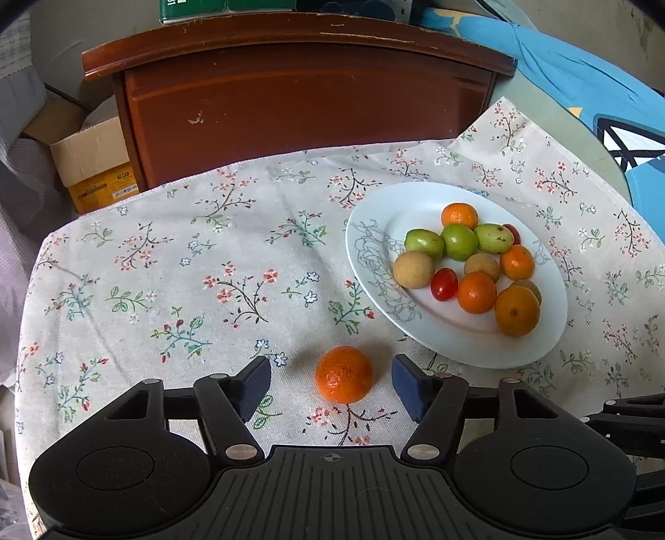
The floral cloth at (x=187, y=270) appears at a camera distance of 21.6 cm.
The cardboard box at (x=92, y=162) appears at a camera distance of 29.7 cm.
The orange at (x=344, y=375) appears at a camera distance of 15.0 cm.
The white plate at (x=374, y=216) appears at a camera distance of 25.5 cm.
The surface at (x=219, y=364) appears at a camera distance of 17.4 cm.
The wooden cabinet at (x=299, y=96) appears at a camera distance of 26.1 cm.
